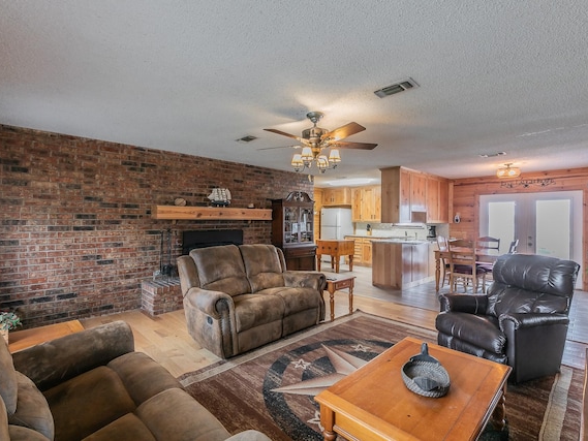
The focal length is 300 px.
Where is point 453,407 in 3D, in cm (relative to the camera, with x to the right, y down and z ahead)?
(78, 92, 148)

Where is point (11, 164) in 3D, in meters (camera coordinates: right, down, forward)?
(-3.19, -0.63, 3.37)

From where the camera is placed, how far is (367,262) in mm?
8347

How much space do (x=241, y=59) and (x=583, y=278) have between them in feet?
23.1

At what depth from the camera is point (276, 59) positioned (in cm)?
189

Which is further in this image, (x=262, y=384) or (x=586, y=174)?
(x=586, y=174)

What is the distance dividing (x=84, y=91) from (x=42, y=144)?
176cm

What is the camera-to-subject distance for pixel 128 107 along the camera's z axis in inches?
108

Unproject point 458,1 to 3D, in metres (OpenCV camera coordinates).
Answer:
(0.75, -1.00, 1.38)

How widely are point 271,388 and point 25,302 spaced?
3186mm

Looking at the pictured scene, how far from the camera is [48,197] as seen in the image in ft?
11.8

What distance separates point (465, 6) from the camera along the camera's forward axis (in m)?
1.41

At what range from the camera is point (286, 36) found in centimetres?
166

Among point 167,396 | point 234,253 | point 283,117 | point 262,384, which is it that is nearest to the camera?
point 167,396

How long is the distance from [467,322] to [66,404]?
2.83 metres

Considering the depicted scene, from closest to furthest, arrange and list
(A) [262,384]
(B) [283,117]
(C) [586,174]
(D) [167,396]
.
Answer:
1. (D) [167,396]
2. (A) [262,384]
3. (B) [283,117]
4. (C) [586,174]

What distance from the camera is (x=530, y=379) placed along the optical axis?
2.43 meters

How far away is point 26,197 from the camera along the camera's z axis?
11.3 ft

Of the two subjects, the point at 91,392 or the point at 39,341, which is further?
the point at 39,341

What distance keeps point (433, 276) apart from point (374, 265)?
1.68 metres

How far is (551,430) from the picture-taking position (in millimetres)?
1892

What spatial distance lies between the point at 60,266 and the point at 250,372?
113 inches

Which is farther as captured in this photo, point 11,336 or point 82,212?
point 82,212
